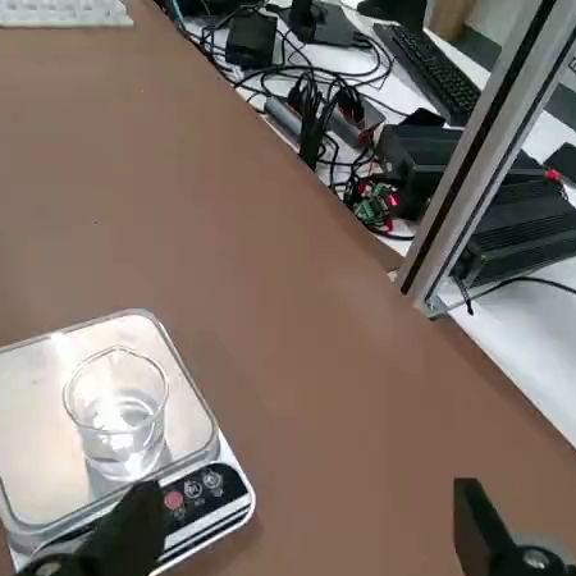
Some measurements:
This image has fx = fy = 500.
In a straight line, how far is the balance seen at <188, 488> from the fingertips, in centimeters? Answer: 23.1 cm
